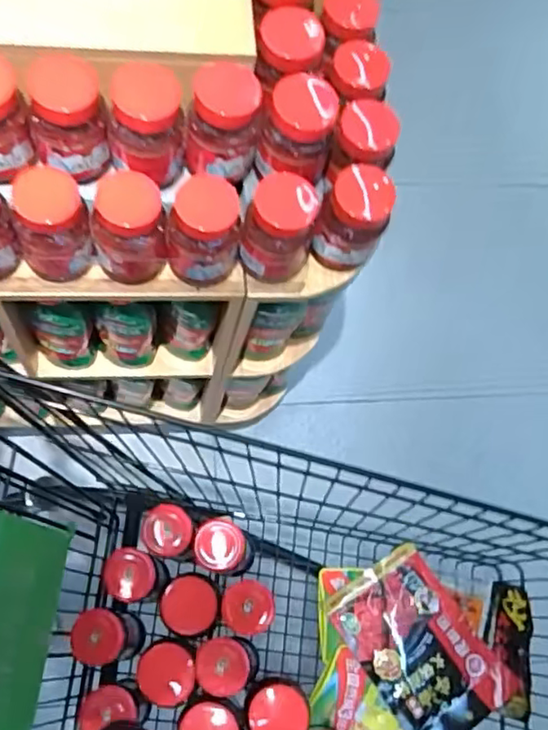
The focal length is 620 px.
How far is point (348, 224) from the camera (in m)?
0.713
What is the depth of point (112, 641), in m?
0.772
